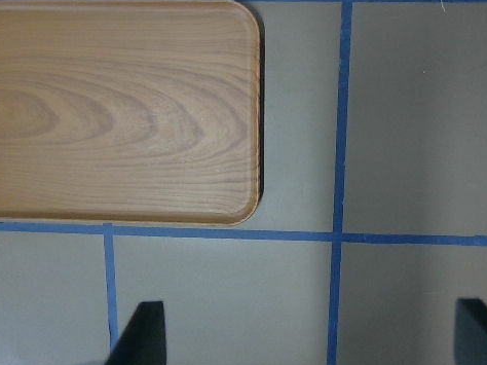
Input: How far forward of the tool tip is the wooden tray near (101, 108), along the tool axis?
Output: 33 centimetres more.
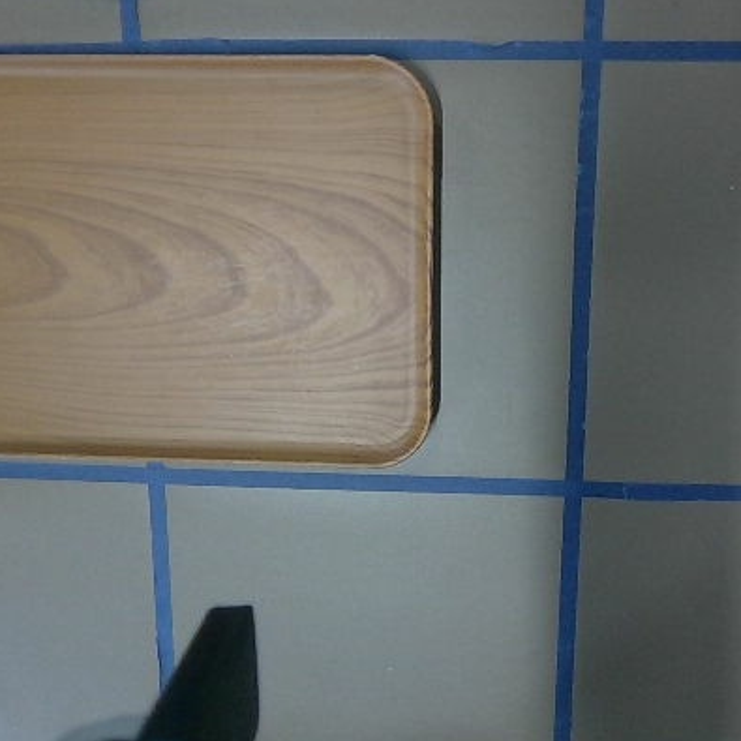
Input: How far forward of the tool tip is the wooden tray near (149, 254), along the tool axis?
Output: 33 centimetres more.
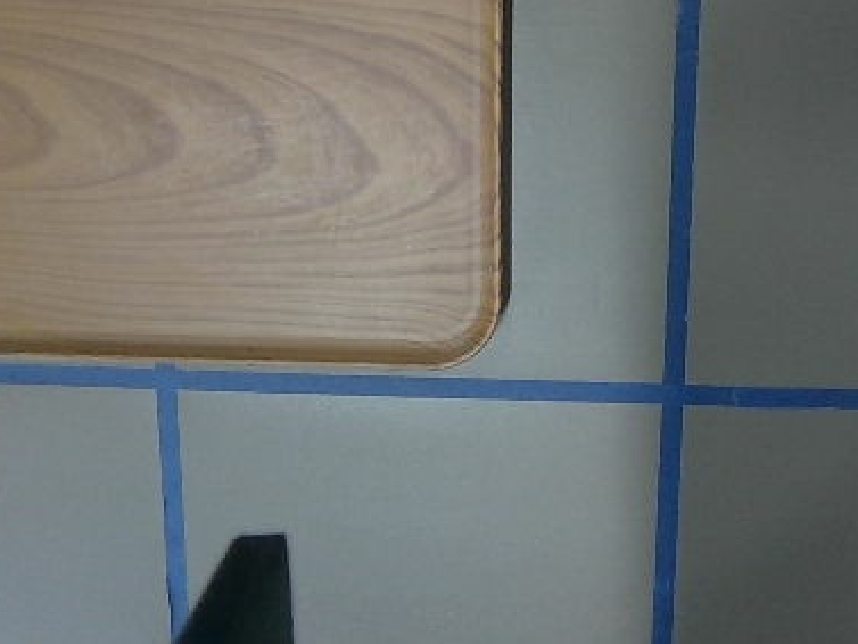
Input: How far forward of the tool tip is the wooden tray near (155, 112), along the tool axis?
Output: 33 centimetres more.
